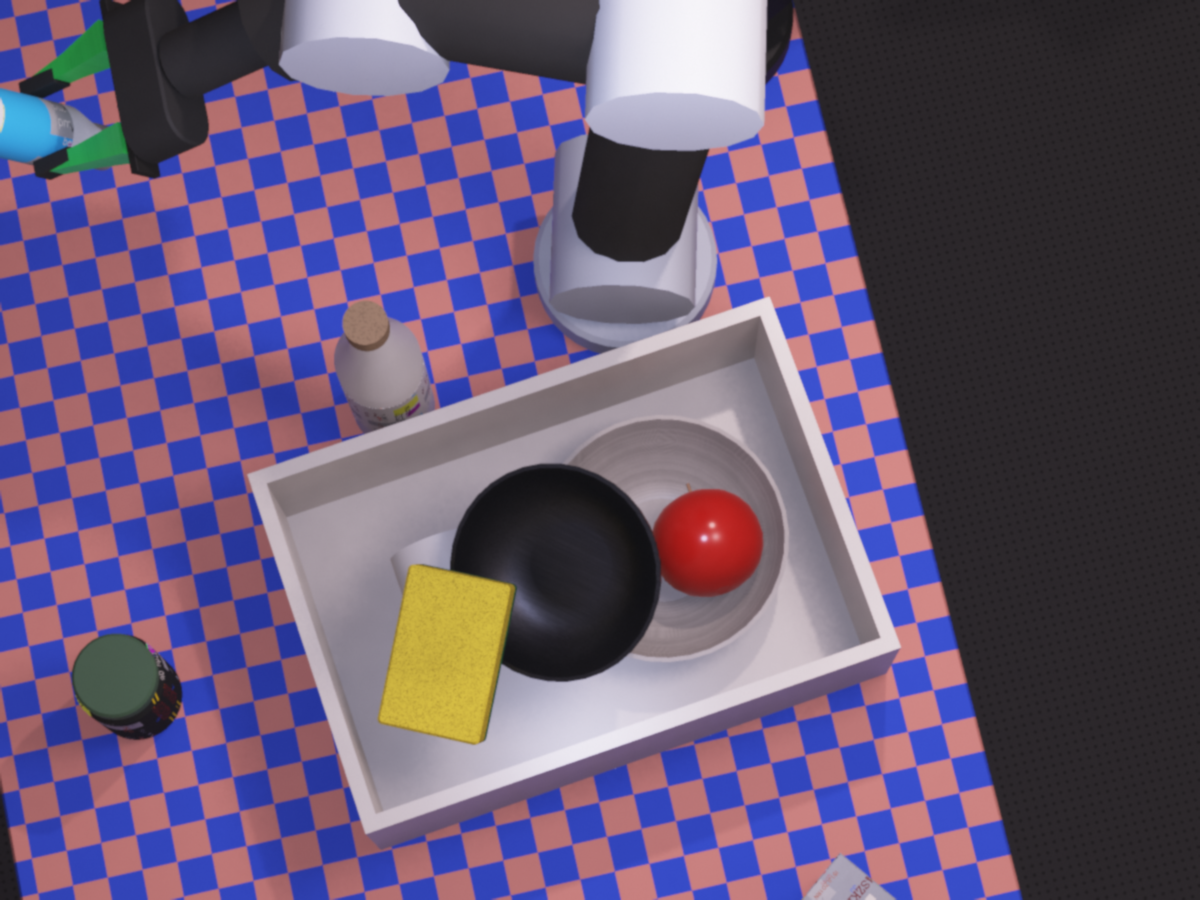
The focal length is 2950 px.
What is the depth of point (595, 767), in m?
2.047
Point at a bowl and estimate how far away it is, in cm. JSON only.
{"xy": [563, 568], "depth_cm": 203.1}
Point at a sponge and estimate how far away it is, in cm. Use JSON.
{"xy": [447, 654], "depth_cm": 198.5}
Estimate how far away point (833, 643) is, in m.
2.108
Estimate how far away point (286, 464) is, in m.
2.022
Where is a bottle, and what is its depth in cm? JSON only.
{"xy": [40, 127], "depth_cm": 187.7}
